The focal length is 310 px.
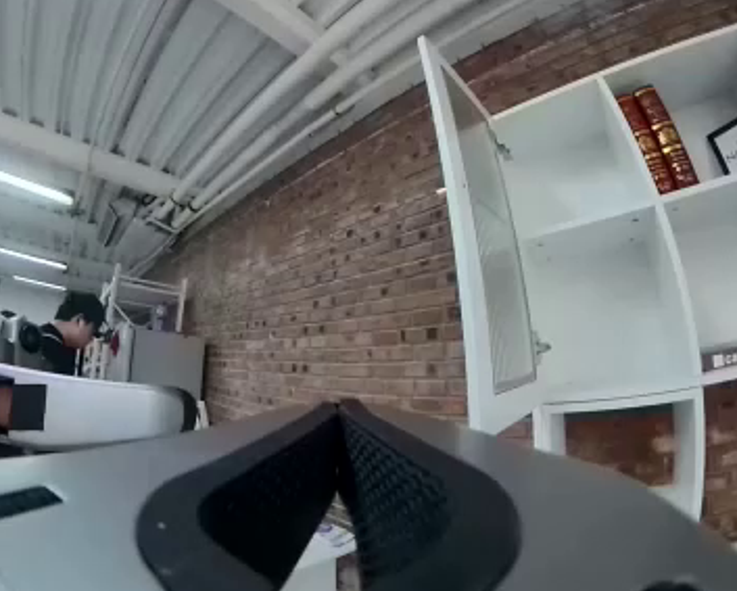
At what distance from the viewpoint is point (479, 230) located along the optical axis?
0.429 meters

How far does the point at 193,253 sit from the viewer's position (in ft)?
9.338

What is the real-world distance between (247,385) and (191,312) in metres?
1.254

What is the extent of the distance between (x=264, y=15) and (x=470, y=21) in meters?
0.871

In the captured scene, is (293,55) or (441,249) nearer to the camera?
(441,249)

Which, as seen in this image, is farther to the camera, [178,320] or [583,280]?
[178,320]

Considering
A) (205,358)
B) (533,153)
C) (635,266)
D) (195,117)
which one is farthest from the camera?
(205,358)

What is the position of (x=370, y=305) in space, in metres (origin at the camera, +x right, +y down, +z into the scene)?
(0.009, 0.043, 1.268)

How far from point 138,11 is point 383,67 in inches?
53.25

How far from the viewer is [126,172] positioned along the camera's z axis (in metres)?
2.189

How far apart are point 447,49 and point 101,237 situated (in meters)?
4.578

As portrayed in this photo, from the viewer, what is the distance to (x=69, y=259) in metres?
3.863

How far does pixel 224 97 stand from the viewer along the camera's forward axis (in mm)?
1678

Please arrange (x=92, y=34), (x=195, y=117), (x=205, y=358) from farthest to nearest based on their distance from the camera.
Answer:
(x=205, y=358) → (x=195, y=117) → (x=92, y=34)

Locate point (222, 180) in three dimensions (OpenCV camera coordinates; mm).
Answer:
(-1007, -776, 1936)

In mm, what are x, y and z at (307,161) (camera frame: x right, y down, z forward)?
(-359, -795, 1745)

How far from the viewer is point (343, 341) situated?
1.339 metres

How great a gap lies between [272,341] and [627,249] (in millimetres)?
1591

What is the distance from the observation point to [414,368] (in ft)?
3.604

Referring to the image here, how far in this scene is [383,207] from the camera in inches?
51.20

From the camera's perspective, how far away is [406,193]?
48.36 inches

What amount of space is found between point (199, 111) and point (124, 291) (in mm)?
1705

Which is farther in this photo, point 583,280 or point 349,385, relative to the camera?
point 349,385
